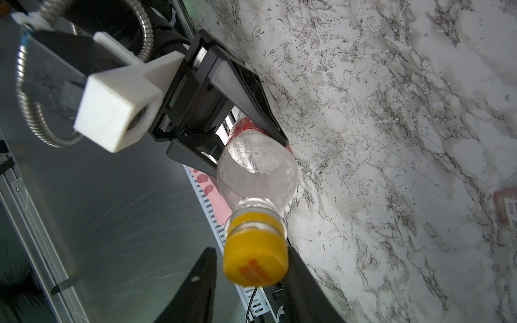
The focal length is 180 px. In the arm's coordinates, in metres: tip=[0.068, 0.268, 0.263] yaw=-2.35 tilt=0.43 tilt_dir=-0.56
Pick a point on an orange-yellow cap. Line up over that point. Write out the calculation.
Orange-yellow cap: pixel (255, 259)
Going straight down, the gripper lands at: (253, 259)
Gap right in the picture ~ 0.004 m
Gap up in the picture ~ 0.012 m
Picture right, in the arm's axes = (cos(yaw), sin(yaw)) = (cos(-2.35), sin(-2.35)) = (-0.703, -0.711)
Picture up, in the arm's axes = (-sin(yaw), cos(yaw)) = (0.711, -0.703)
Move = gap right * picture right + gap up * picture up = 0.004 * (-0.703, -0.711) + 0.012 * (0.711, -0.703) = (0.006, -0.011) m
Target = tip + move = (0.068, 0.268) + (0.006, -0.011) = (0.074, 0.257) m
Length of the move = sqrt(0.006**2 + (-0.011)**2) = 0.013 m
Already lined up (within 0.02 m)? 0.013 < 0.02, so yes
